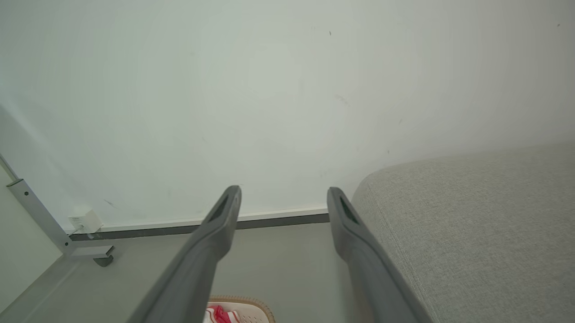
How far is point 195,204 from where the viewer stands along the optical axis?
82.3cm

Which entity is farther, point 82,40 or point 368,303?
point 82,40

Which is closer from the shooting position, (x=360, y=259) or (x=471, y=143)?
(x=360, y=259)

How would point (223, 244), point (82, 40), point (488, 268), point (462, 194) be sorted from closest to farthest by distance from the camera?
point (223, 244) < point (488, 268) < point (462, 194) < point (82, 40)

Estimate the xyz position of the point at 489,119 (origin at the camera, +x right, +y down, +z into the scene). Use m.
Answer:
(0.578, -0.170, 0.591)

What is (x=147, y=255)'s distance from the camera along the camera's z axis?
82.7 cm

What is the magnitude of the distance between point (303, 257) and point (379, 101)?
20.38 inches

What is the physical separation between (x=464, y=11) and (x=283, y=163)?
594 millimetres

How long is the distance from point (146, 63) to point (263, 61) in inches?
12.80

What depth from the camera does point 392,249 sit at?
0.956 ft

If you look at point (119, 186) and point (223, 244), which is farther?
point (119, 186)

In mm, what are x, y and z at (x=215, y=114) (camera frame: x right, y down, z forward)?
(-207, -192, 643)

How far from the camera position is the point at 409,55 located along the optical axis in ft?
1.740

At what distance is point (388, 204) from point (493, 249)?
5.60 inches

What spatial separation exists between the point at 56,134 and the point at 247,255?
0.775m

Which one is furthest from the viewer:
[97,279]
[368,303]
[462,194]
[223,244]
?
[97,279]

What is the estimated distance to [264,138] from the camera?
2.203 ft

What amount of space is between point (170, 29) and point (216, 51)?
12.6 centimetres

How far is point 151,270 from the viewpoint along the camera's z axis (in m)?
0.757

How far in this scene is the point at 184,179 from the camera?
2.522 ft

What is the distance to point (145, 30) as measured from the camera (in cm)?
54.5

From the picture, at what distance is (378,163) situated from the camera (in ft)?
2.253

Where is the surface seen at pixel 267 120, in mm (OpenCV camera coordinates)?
(-53, -173, 642)
